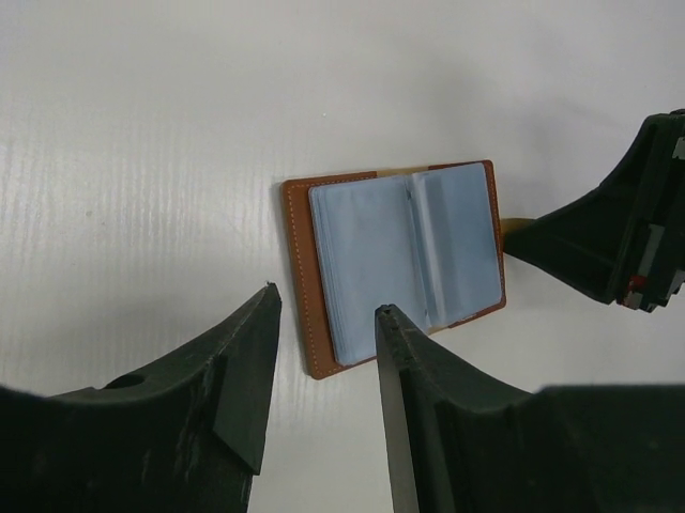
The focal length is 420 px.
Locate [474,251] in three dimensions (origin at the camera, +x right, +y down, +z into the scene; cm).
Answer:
(8.2, -0.6, 26.6)

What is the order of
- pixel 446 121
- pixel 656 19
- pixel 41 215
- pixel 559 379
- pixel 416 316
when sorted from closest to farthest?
1. pixel 41 215
2. pixel 416 316
3. pixel 446 121
4. pixel 559 379
5. pixel 656 19

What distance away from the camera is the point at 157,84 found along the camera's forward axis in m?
0.18

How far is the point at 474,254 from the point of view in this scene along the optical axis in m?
0.27

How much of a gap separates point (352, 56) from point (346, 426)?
206 mm

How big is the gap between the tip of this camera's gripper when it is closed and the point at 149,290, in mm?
83

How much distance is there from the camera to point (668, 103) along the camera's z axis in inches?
17.59

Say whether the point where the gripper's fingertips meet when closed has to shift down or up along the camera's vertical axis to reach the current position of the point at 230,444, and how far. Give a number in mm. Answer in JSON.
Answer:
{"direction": "down", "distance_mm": 18}

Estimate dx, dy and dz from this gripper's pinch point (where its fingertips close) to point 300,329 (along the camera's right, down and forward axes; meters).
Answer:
(-0.017, 0.016, 0.067)

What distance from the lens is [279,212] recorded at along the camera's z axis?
0.688 feet

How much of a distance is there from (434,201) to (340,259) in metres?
0.07

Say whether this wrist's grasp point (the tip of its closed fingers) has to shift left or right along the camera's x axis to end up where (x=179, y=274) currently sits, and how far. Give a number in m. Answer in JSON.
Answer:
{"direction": "left", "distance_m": 0.067}

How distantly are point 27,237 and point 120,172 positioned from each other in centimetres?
4.2

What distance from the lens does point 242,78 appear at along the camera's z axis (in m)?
0.20

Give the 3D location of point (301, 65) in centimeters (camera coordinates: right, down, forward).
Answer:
(-2.3, -10.1, 21.5)

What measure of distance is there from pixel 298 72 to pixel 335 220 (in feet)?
0.26

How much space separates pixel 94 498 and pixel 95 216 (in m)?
0.15

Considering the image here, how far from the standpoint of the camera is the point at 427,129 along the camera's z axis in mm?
261

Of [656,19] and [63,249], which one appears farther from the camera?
[656,19]

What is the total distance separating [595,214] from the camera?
237 millimetres

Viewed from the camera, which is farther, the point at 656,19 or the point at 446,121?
the point at 656,19

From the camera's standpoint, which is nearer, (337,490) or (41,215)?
(41,215)

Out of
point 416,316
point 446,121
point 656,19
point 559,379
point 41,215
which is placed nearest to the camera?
point 41,215

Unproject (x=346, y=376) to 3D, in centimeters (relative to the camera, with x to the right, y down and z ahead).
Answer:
(0.1, 6.4, 23.2)

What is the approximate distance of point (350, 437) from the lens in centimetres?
23.5

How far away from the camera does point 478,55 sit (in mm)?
286

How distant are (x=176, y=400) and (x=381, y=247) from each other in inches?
6.73
